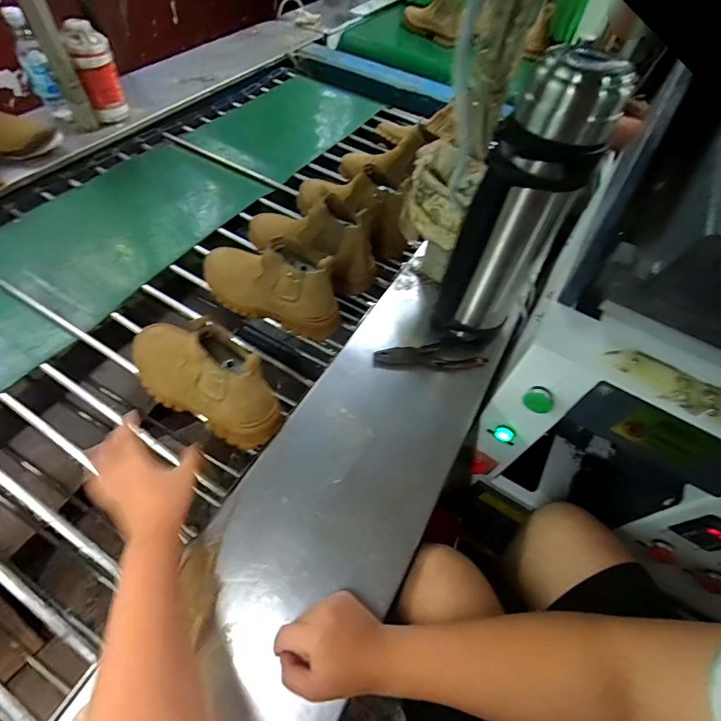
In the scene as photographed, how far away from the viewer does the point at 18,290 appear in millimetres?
751

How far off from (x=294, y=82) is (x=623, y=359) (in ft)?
4.820

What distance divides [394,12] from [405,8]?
2.76 inches

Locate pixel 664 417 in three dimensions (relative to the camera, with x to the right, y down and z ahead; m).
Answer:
(0.374, 0.071, 0.479)

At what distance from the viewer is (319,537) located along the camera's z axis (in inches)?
19.56

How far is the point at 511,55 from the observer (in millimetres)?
457

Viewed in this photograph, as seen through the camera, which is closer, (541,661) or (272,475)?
(541,661)

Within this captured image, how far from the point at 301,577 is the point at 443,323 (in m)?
0.440

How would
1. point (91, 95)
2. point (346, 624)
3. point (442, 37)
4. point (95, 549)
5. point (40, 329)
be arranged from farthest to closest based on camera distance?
point (442, 37) → point (91, 95) → point (40, 329) → point (95, 549) → point (346, 624)

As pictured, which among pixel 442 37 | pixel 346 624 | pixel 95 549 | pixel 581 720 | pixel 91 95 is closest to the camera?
pixel 581 720

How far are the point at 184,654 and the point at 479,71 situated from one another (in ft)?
2.308

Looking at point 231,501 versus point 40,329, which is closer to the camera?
point 231,501

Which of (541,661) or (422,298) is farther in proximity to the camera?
(422,298)

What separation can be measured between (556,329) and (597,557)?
316 millimetres

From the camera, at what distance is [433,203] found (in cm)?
59.1

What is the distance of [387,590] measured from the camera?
1.515 ft

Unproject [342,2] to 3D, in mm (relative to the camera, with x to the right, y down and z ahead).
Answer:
(-102, -2006, 2183)

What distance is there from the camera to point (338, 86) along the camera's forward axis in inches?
66.13

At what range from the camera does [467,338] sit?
26.30 inches

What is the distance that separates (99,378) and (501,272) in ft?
3.246

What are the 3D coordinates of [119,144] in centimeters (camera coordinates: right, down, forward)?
(-64.3, -57.5, 103.8)

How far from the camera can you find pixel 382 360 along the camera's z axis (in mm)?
646

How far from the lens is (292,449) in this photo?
551mm
